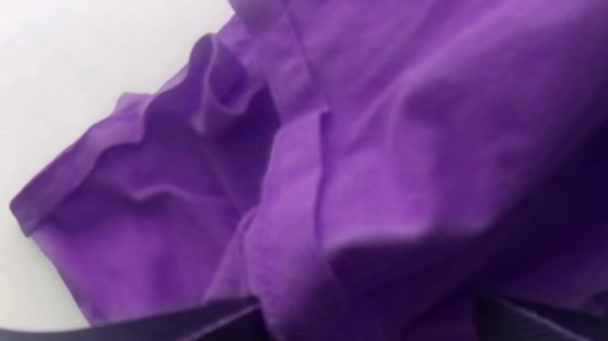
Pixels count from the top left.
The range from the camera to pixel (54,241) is 162 mm.
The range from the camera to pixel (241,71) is 174 mm.
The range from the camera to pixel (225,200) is 170 mm.
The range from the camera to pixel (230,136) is 172 mm.
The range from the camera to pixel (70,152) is 165 mm.
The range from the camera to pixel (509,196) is 74 mm.
